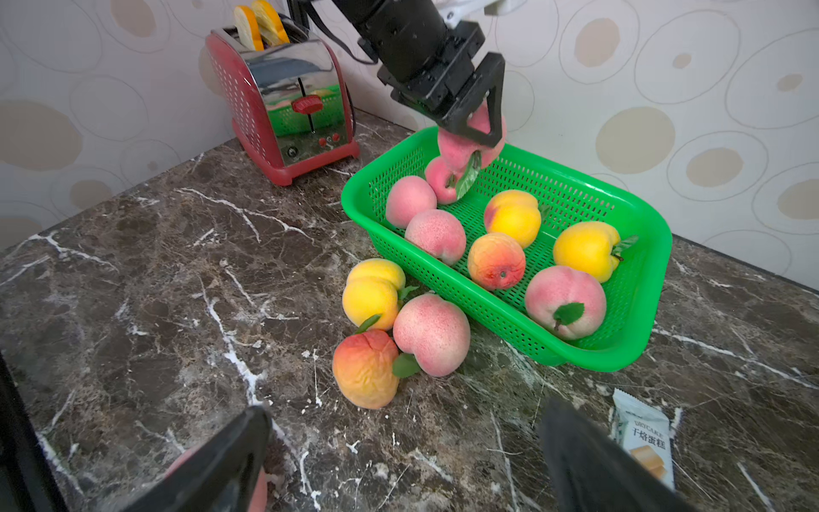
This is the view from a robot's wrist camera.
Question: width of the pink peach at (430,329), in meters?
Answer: approx. 0.08m

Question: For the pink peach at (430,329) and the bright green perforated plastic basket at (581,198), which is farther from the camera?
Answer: the bright green perforated plastic basket

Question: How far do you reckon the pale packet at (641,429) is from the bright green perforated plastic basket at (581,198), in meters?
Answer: approx. 0.27m

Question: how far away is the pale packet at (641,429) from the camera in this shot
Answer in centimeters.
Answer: approx. 29cm

